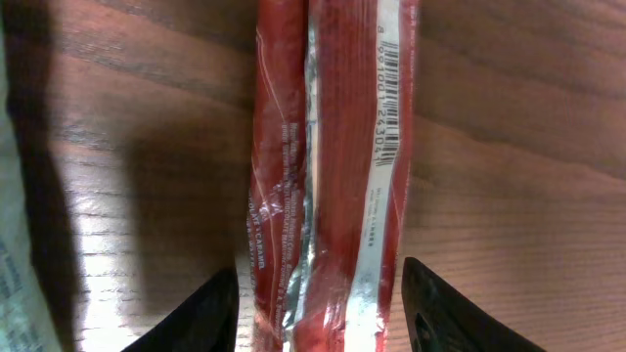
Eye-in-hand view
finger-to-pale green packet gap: 2.6in
